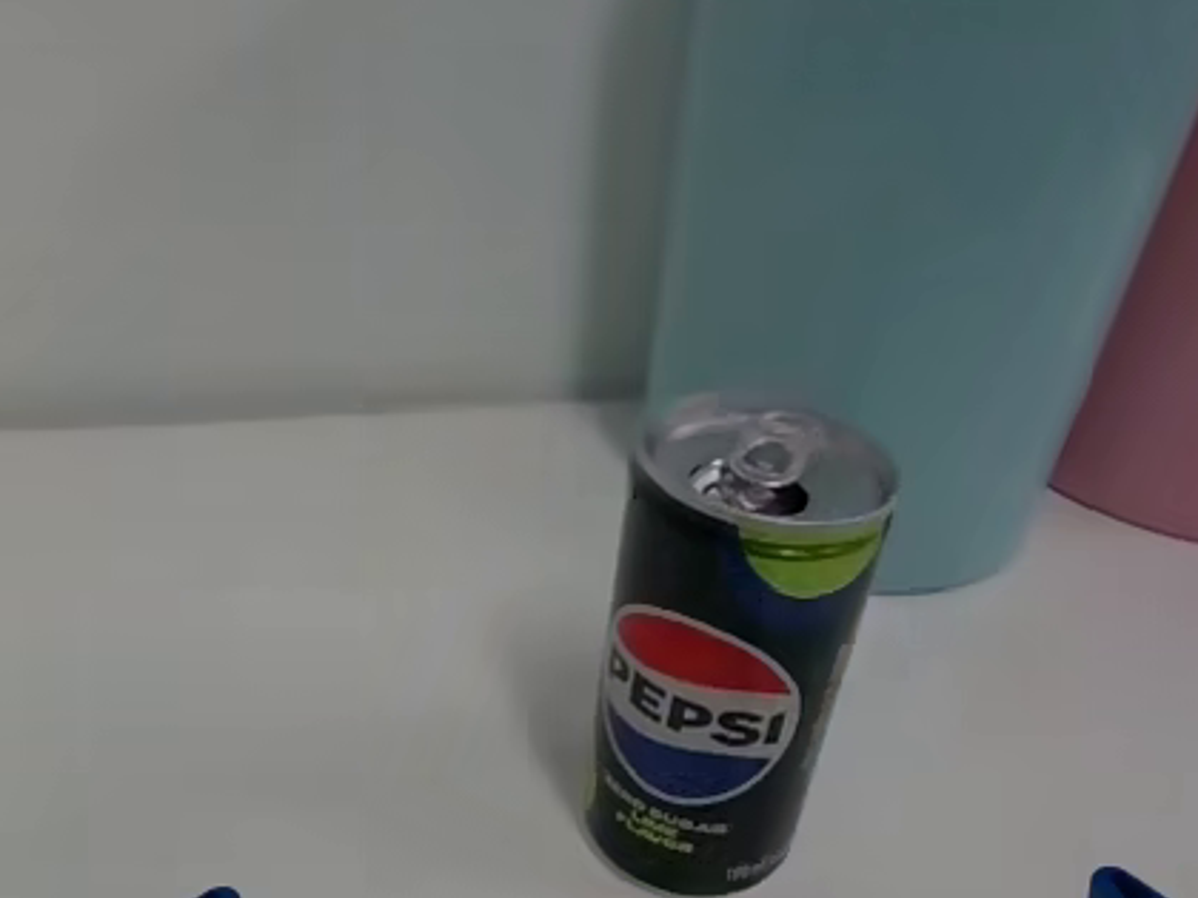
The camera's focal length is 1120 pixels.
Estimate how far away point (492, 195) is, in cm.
40.0
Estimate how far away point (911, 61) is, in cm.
28.2
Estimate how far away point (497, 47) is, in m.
0.372
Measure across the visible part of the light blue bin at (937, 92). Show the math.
Real span: about 13.8 cm
Edges: (684, 133), (1146, 220)
Apparent span = sqrt((1146 - 684)^2 + (220 - 133)^2) = 470 px
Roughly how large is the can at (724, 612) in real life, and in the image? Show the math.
Real span: about 11.0 cm
Edges: (646, 881), (785, 407)
Apparent span = sqrt((785 - 646)^2 + (881 - 407)^2) = 494 px
